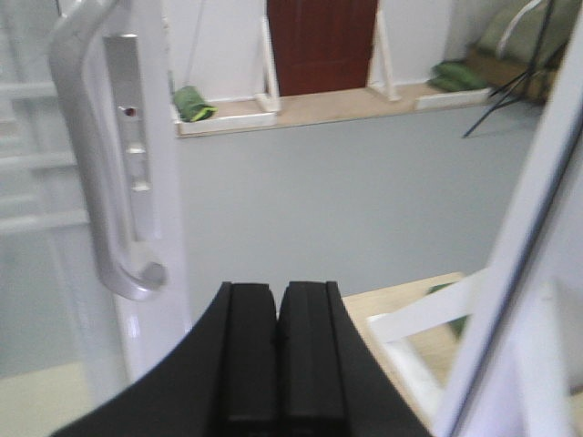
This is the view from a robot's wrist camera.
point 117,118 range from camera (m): 0.40
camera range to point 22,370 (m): 1.30
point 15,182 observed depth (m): 0.40
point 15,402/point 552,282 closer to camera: point 552,282
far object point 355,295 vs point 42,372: point 355,295
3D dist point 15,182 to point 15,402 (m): 1.09
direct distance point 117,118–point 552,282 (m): 0.69
